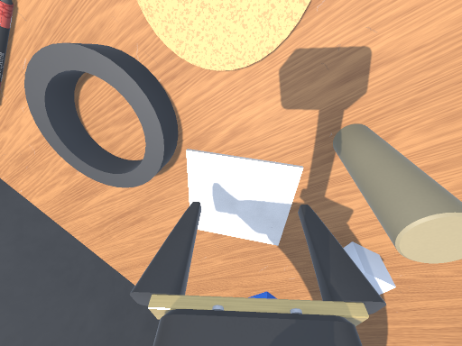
Report fingertip-to-tile at column 242, row 195 range.
32 millimeters
Report fingertip-to-roll of tape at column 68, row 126 range.
160 millimeters
Report fingertip-to-spot at column 411, row 50 range.
129 millimeters
Report fingertip-to-cube at column 371, row 267 range.
123 millimeters
